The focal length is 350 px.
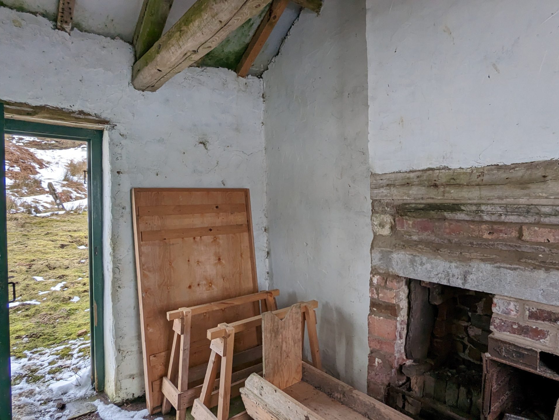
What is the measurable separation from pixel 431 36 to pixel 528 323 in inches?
48.8

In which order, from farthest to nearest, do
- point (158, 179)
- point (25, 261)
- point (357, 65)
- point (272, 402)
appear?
point (25, 261) → point (158, 179) → point (357, 65) → point (272, 402)

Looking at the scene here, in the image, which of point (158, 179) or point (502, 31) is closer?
point (502, 31)

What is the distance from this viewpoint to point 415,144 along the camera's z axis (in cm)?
156

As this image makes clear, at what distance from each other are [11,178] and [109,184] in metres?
2.65

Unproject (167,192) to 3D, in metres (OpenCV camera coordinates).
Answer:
(-0.80, -0.13, 2.55)

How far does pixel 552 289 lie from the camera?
116cm

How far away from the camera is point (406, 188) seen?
1633 millimetres

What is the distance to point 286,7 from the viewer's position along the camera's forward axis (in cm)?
254

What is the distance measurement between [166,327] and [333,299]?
1.18 metres

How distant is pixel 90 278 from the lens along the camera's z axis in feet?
8.36

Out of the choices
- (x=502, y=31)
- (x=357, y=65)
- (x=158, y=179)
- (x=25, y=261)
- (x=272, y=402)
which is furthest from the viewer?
(x=25, y=261)

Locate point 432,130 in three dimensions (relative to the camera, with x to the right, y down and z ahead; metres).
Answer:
(0.68, -0.35, 1.49)

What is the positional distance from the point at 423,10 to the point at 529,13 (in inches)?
17.7

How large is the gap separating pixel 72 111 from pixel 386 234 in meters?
2.06

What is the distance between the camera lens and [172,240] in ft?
8.35

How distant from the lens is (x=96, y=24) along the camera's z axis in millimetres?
2295

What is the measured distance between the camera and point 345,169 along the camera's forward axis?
88.0 inches

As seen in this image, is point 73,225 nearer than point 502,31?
No

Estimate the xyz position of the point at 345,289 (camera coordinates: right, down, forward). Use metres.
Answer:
(0.44, 0.52, 2.25)

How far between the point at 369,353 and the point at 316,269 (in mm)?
729

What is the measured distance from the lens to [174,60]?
1971mm

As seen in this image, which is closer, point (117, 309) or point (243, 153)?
point (117, 309)
